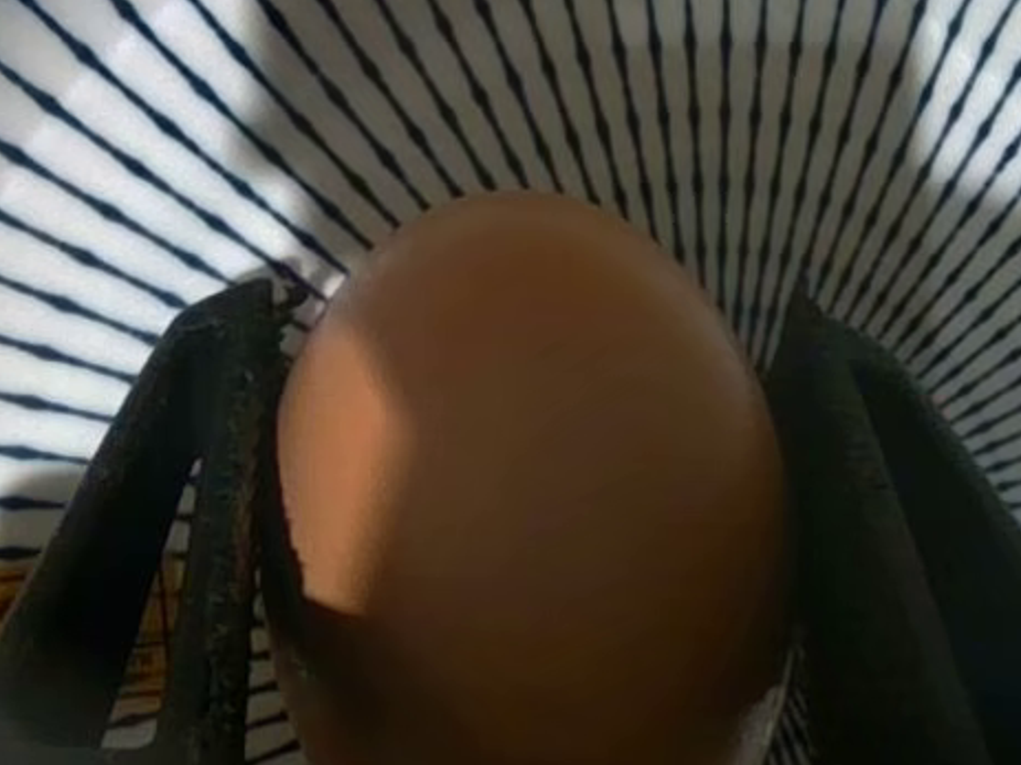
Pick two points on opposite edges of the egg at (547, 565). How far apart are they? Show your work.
Actual size ≈ 3.9 cm
Edge pixels: (285, 565), (788, 565)
Apparent size = 788 − 285 = 503 px
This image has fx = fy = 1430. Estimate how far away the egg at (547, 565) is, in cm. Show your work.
Depth = focal length × actual size ÷ apparent size = 1430 × 3.9 ÷ 503 = 11.1 cm
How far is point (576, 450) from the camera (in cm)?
10.4
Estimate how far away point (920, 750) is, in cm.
8.5
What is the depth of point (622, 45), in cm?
14.5
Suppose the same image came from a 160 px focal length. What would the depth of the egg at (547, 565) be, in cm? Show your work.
Depth = focal length × actual size ÷ apparent size = 160 × 3.9 ÷ 503 = 1.2 cm
